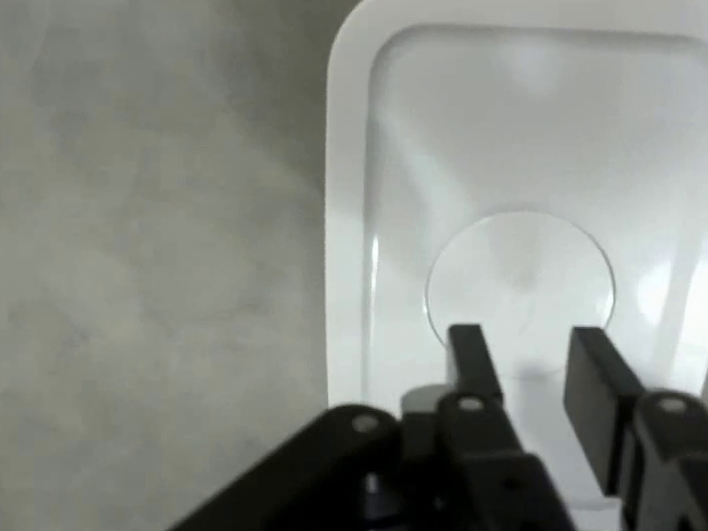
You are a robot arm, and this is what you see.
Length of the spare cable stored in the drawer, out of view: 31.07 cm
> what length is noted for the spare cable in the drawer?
The spare cable is noted as 31.07 cm long.
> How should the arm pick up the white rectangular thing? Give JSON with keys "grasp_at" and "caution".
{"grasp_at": "the raised outer rim", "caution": "the surface looks smooth and glossy, so grip firmly enough to avoid slipping but don't crush it"}
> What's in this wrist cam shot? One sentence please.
A black two-fingered gripper is over a glossy white rectangular plastic piece with rounded corners and a circle in its middle, lying on a mottled grey surface.
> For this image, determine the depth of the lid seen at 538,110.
about 17.1 cm
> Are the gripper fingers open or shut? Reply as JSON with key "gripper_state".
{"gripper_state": "open"}
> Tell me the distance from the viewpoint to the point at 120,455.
about 46.1 cm
